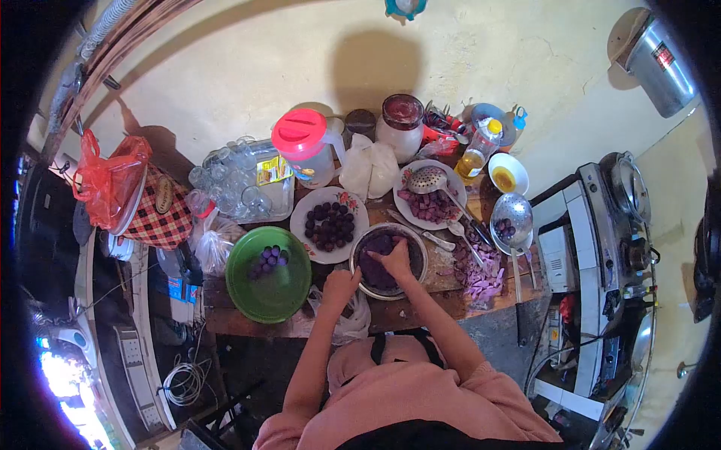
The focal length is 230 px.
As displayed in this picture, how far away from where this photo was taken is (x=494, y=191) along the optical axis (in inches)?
25.59

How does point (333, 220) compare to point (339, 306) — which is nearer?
point (339, 306)

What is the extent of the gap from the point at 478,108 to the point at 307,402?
2.673 ft

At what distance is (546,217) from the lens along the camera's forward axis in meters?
1.247

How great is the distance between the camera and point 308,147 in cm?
47.4

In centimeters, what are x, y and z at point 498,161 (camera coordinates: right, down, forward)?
(41.8, -21.0, 64.8)

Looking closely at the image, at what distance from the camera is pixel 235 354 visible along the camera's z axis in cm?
106.9

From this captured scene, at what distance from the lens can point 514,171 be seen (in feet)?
2.116

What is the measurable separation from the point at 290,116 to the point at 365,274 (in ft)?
1.353

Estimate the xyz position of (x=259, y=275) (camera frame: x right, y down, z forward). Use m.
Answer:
(-0.309, 0.136, 0.583)

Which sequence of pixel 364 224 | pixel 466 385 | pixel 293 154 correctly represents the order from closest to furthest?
pixel 466 385
pixel 293 154
pixel 364 224

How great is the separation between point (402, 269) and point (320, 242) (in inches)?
9.57

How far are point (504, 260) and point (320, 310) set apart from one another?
1.762ft

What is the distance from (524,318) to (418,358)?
1378 millimetres

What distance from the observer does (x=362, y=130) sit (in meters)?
0.602

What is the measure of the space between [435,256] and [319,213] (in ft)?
1.100

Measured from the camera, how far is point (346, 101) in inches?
22.04

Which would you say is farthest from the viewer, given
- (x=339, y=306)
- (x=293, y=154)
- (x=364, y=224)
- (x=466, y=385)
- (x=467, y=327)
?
(x=467, y=327)

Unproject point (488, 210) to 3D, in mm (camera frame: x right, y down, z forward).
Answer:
(359, -48, 638)

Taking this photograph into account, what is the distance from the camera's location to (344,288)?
1.511 feet

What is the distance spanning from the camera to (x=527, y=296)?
57.0 centimetres

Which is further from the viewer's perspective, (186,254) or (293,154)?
(186,254)
